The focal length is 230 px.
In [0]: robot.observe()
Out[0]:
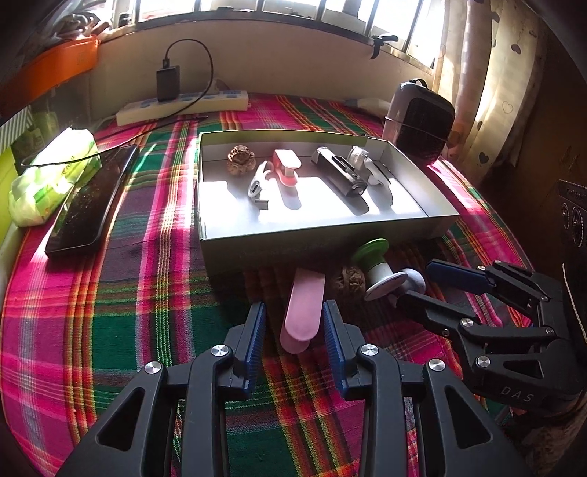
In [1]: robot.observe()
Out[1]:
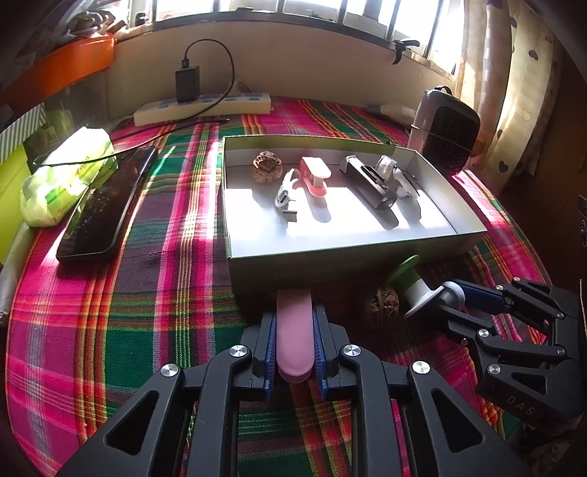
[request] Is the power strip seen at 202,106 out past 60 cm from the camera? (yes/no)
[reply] no
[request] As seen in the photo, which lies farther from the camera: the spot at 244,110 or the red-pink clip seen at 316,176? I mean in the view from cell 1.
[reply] the spot at 244,110
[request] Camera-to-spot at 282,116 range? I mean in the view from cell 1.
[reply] 34.8 cm
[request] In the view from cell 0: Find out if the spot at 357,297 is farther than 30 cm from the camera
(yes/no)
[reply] no
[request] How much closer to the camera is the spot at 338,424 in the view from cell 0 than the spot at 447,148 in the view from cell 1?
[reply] 16.6 cm
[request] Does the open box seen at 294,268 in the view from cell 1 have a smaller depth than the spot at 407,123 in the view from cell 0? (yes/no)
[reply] yes
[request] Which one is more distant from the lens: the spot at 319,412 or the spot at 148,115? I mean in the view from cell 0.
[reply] the spot at 148,115
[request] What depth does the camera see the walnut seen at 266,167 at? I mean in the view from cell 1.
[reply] 18.5 cm
